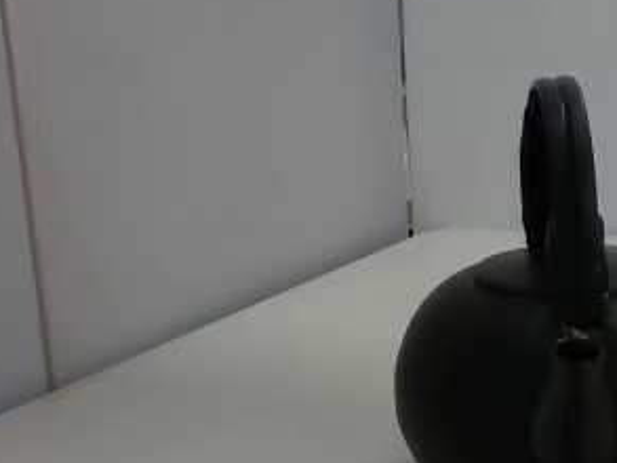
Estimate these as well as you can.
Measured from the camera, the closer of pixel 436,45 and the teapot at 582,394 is the teapot at 582,394.
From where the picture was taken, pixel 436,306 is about 0.456 m away.
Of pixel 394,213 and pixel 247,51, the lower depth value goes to pixel 247,51.
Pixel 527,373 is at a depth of 0.410 m.
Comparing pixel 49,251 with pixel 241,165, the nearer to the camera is pixel 49,251.
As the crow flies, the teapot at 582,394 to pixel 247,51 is 0.459 m.
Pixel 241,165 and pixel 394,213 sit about 0.207 m from each other.
